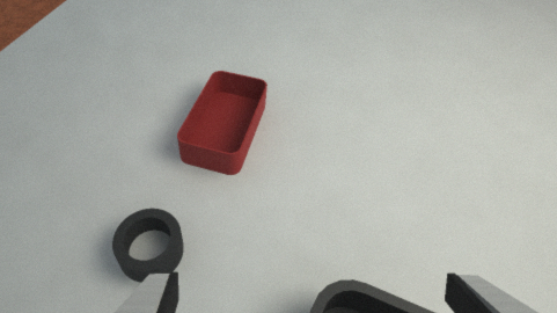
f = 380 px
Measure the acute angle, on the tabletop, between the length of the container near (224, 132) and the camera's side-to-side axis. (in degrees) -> 76 degrees.
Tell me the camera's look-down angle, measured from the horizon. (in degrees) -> 51 degrees.
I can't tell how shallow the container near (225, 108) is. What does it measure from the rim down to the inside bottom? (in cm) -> 3 cm.
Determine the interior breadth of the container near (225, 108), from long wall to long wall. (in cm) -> 5 cm.
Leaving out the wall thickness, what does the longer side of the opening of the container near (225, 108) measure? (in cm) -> 10 cm.
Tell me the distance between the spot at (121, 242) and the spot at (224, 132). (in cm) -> 14 cm.
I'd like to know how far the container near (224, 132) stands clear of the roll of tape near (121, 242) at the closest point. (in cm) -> 6 cm.
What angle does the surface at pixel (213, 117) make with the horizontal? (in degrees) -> 0 degrees.
